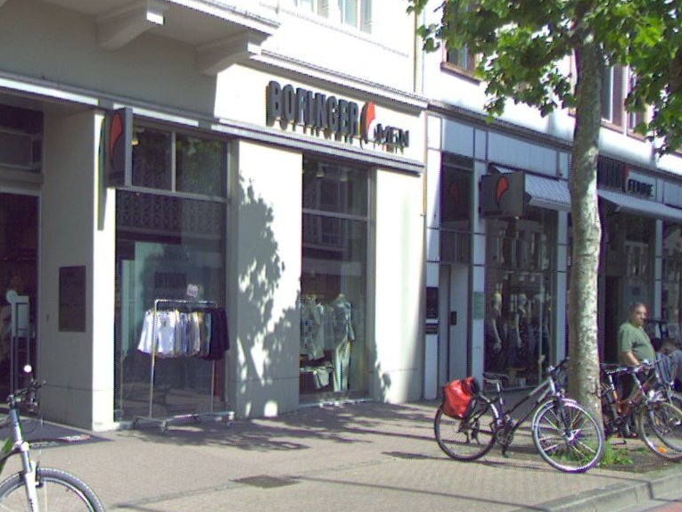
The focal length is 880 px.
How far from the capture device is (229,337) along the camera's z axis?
11625mm

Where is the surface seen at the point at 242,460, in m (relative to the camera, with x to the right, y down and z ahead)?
(-0.97, 1.98, 8.83)

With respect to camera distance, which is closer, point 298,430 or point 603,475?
point 603,475

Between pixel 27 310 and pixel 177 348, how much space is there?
3362mm

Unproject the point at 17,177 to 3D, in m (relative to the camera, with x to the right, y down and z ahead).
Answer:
(-4.12, -0.99, 10.93)

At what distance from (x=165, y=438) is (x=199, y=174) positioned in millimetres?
4353

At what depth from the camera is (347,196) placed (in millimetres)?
16404

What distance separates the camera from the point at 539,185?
18729mm

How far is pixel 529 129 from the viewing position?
64.1 feet

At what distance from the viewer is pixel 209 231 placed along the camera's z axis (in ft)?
42.2

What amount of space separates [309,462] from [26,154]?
561 centimetres

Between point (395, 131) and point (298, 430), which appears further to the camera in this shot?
point (395, 131)

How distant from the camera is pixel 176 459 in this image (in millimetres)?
8681

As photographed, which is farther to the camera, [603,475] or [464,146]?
[464,146]

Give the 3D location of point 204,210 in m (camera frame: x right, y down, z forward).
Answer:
(-1.98, -0.66, 12.92)

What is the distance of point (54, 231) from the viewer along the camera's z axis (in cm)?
1099

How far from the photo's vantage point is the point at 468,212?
59.2 ft

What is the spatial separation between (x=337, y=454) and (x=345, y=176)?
6.62 m

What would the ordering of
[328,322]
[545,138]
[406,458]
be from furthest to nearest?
1. [545,138]
2. [328,322]
3. [406,458]

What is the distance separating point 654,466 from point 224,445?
4.33 meters

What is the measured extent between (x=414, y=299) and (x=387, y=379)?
153 cm

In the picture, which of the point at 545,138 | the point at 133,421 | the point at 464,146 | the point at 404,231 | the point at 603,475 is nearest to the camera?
the point at 603,475

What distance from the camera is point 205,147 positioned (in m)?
12.9
